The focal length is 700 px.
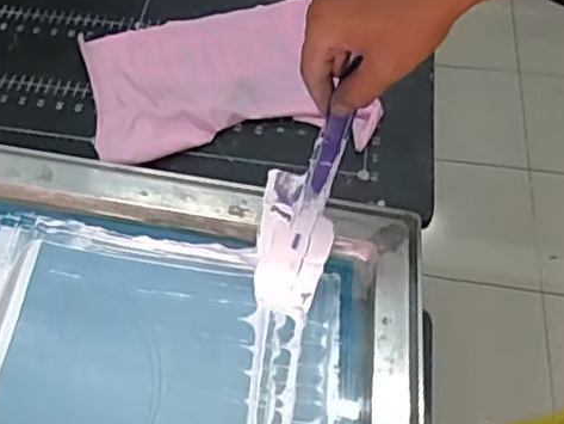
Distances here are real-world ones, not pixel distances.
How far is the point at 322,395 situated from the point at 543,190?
1.151m

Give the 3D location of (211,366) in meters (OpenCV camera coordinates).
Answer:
(-0.053, 0.112, 0.524)

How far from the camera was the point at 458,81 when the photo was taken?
168.6cm

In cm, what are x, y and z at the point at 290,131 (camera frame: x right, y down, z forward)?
(0.7, -7.5, 65.1)

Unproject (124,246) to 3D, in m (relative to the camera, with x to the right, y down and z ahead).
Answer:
(-0.127, 0.028, 0.558)

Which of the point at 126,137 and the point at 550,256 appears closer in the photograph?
the point at 126,137

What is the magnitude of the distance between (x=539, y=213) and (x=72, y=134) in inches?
44.76

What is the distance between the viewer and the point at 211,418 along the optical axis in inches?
19.85

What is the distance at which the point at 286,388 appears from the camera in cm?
52.3

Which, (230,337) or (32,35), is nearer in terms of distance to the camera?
(230,337)

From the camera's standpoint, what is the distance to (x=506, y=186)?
1.543 meters

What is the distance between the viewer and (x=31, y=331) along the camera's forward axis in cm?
51.9

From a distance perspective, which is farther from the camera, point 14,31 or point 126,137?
point 14,31

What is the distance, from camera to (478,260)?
1.458 m

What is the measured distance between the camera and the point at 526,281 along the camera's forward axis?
4.740ft

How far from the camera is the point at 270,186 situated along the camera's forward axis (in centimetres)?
50.6

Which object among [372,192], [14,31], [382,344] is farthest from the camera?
[14,31]

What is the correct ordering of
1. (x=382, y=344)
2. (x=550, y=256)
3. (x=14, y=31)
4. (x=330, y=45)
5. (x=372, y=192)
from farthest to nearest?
(x=550, y=256), (x=14, y=31), (x=372, y=192), (x=382, y=344), (x=330, y=45)

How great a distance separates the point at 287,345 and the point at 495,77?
1.336 m

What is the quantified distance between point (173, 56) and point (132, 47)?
0.046 metres

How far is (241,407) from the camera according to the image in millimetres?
512

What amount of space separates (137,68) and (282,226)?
26.0 centimetres

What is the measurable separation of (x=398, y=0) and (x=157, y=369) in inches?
12.10
